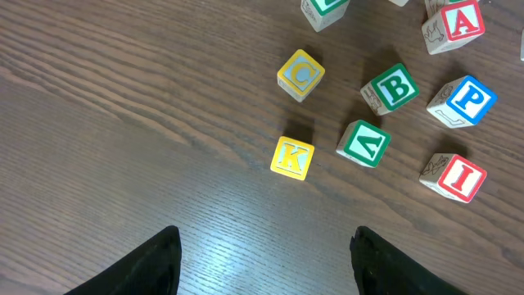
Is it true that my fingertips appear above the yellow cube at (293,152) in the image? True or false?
False.
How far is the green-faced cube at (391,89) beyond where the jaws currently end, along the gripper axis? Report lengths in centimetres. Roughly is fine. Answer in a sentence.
Only counting the approach direction, the green-faced cube at (391,89) is forward of the fingertip plane by 14 cm.
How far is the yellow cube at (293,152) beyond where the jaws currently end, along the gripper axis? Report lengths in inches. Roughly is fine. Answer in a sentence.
To be level with the yellow cube at (293,152), the gripper must still advance 5 in.
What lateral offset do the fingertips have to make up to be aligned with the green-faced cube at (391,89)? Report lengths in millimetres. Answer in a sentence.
Centering the tool tip on the green-faced cube at (391,89) calls for a sideways translation of 104 mm right.
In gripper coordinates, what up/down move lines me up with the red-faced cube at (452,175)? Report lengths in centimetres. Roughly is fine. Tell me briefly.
It's 4 cm down.
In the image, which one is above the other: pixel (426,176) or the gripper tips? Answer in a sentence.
In the image, pixel (426,176) is above the gripper tips.
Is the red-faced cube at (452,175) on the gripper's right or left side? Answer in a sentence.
To bring the tool in line with the red-faced cube at (452,175), nudge it right.
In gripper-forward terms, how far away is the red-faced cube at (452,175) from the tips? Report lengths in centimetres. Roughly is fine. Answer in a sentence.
Measured along the approach axis, the fingertips are short of the red-faced cube at (452,175) by 11 cm.
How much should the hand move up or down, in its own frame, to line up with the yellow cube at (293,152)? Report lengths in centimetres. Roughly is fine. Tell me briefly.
It's 3 cm down in the gripper's frame.
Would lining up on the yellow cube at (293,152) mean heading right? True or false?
true
